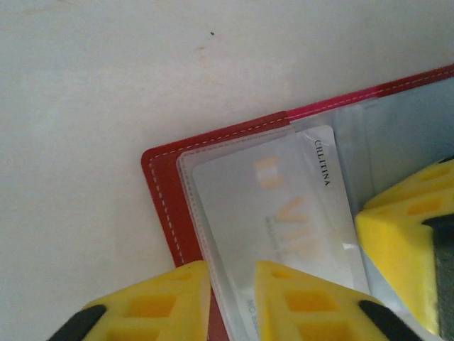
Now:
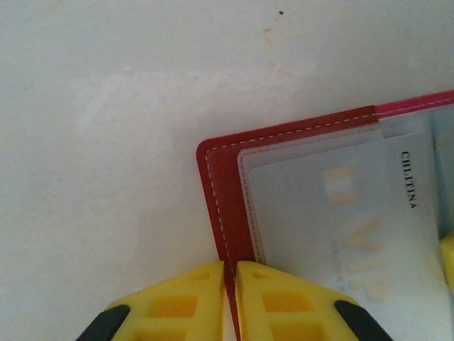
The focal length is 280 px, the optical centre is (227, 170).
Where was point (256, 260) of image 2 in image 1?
[201, 240]
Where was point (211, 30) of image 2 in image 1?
[152, 47]
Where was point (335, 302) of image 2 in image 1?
on the gripper
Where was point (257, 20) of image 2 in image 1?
[191, 39]
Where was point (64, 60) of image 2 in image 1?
[19, 74]
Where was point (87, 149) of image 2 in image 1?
[46, 154]
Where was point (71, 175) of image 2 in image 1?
[31, 177]
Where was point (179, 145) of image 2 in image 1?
[130, 147]
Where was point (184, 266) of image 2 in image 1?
[140, 250]
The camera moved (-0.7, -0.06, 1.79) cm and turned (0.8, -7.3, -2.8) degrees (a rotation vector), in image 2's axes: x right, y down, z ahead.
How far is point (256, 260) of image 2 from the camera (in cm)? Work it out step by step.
Match in image 1: (201, 240)
Lens distortion: small
Corrected for the turn = (201, 240) rotated by (-0.8, 7.3, 2.8) degrees = (233, 243)
Parallax in x = 233 - 256 = -23 px
Pixels from centre = 233 - 227 = 6 px
Depth = (focal length * move right - pixels from centre * move ahead) / parallax = (280 * (-0.7) - 6 * 1.79) / (-23) = (-196 - 10.74) / (-23) = -206.74 / (-23) = 9.0 cm
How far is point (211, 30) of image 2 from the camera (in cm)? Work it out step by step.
Match in image 1: (152, 47)
Lens distortion: small
Corrected for the turn = (152, 47) rotated by (-0.8, 7.3, 2.8) degrees = (195, 52)
Parallax in y = 52 - 30 = 22 px
Pixels from centre = 52 - 170 = -118 px
Depth = (focal length * move down - pixels from centre * move ahead) / parallax = (280 * (-0.06) - (-118) * 1.79) / 22 = (-16.8 - (-211.22)) / 22 = 194.42 / 22 = 8.8 cm
